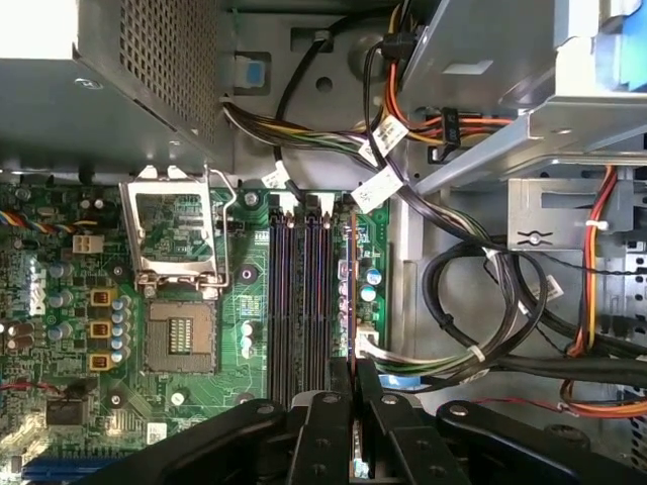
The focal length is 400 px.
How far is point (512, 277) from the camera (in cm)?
19.2
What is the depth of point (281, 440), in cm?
10.2
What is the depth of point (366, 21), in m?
0.240
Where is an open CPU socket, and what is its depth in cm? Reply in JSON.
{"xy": [183, 338], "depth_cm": 23.1}
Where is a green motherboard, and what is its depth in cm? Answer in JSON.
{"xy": [61, 304], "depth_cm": 22.8}
